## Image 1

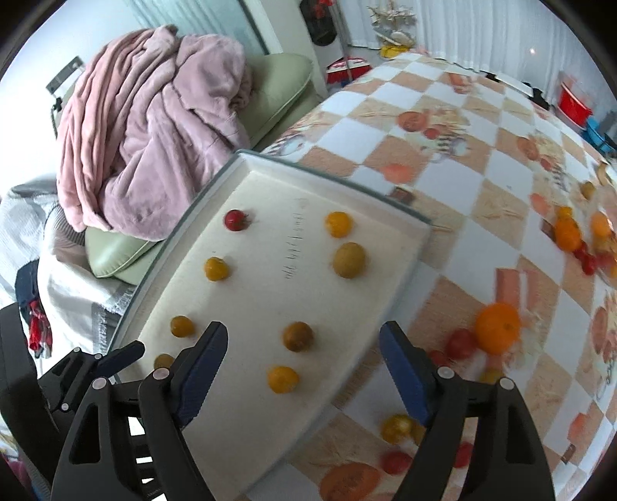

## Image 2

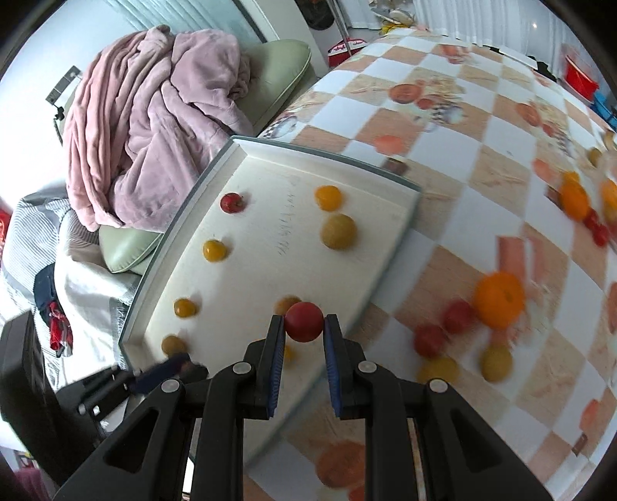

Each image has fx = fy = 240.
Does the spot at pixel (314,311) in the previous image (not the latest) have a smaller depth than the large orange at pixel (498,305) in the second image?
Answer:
No.
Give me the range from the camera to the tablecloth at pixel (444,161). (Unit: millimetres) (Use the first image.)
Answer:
208
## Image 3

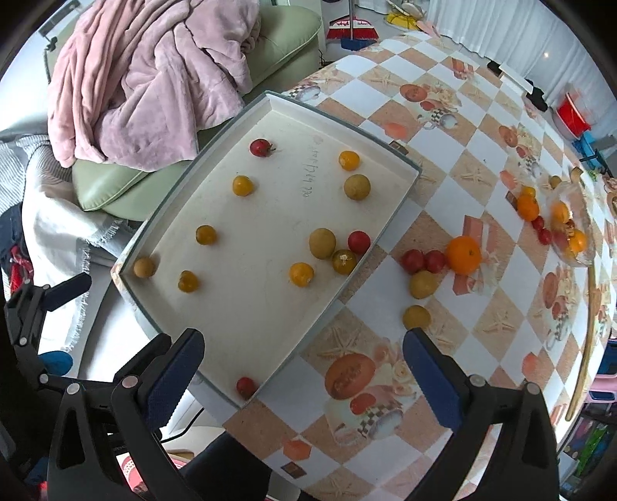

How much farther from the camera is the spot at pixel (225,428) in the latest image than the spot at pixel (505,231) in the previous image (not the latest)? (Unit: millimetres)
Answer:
72
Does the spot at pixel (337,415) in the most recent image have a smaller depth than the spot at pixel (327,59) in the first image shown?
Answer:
Yes.
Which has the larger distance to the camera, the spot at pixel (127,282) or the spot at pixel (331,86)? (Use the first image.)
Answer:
spot at pixel (331,86)
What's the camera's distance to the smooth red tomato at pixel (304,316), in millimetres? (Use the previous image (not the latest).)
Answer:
111
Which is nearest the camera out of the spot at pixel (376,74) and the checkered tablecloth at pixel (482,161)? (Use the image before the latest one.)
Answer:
checkered tablecloth at pixel (482,161)
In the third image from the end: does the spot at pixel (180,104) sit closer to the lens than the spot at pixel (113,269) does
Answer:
Yes.
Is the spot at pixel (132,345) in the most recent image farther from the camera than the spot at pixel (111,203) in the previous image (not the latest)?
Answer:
Yes.
